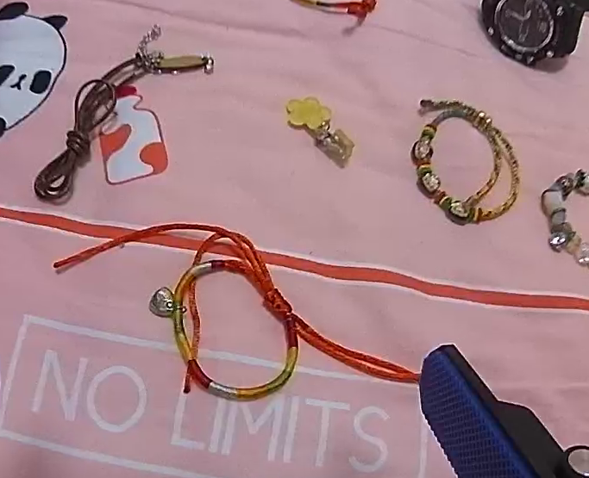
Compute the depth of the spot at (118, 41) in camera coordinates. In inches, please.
9.4 in
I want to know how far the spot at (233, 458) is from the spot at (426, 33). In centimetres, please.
24.3 cm
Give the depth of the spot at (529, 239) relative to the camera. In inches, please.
9.0 in
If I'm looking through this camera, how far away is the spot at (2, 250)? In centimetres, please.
18.3 cm
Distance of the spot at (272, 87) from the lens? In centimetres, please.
24.2 cm
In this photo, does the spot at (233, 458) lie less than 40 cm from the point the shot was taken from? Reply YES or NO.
YES
